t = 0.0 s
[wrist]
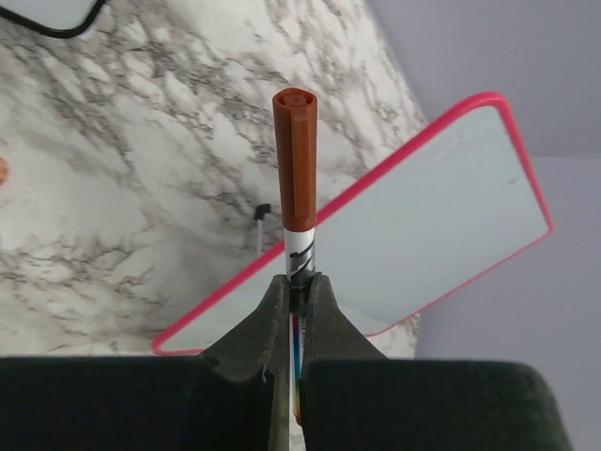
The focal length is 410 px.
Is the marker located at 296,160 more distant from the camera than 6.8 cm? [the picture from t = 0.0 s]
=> Yes
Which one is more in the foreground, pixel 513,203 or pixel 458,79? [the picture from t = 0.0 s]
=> Pixel 513,203
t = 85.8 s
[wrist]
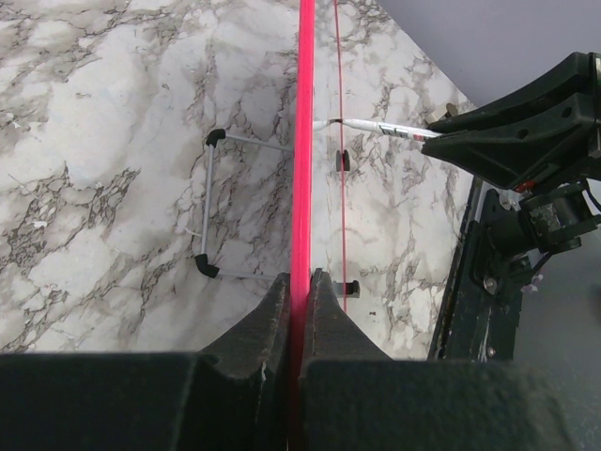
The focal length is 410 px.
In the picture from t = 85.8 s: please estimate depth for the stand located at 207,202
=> About 39.9 cm
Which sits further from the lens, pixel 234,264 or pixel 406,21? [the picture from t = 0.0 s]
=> Pixel 406,21
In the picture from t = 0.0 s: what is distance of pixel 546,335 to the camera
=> About 77.0 cm
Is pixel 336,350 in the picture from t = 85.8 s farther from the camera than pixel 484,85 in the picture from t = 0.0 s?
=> No
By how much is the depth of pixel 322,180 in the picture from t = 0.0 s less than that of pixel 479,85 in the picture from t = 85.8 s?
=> 22.1 cm
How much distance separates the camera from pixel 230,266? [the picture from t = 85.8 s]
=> About 39.2 cm
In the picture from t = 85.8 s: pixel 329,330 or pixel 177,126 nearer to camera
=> Pixel 329,330
